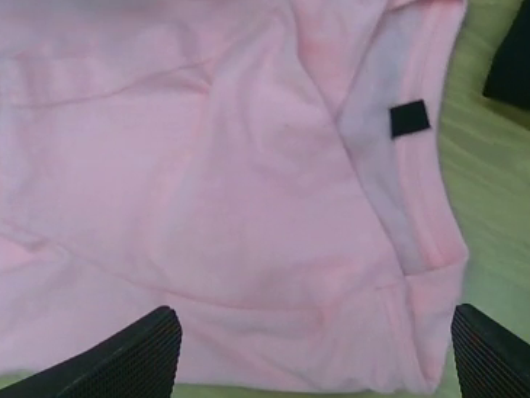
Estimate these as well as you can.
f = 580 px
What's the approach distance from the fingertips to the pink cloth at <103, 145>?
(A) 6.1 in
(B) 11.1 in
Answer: A
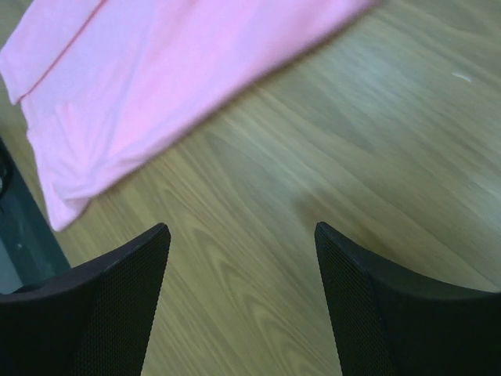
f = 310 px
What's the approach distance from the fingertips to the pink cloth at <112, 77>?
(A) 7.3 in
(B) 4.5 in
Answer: A
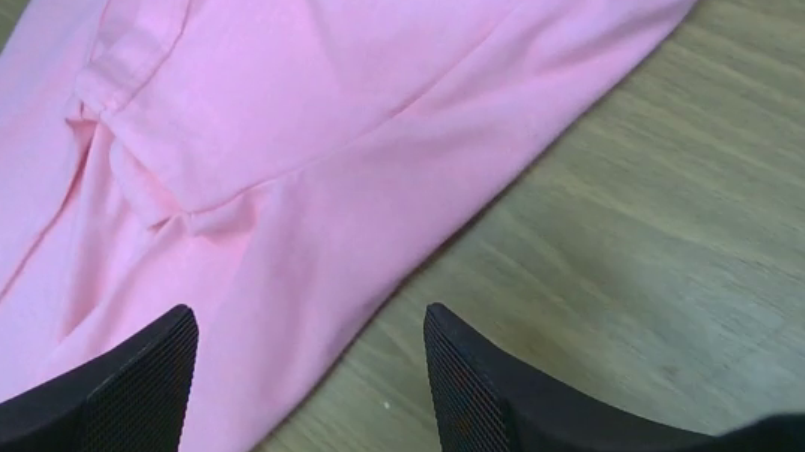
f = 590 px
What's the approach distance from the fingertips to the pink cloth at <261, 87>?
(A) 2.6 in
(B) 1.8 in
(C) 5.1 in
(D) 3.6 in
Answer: C
